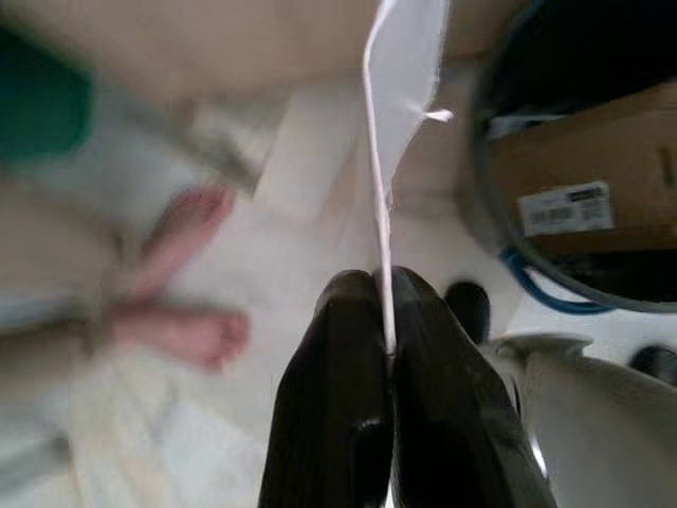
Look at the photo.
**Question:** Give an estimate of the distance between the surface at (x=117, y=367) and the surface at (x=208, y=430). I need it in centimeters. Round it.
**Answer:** about 19 cm

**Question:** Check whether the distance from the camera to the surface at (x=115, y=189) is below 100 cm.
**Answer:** yep

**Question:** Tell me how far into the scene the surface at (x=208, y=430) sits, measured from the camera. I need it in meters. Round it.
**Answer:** about 0.68 m

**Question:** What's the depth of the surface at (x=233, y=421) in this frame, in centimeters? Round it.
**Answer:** about 68 cm

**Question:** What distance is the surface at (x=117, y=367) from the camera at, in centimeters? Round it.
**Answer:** about 71 cm

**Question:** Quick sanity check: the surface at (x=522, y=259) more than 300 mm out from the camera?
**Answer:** yep

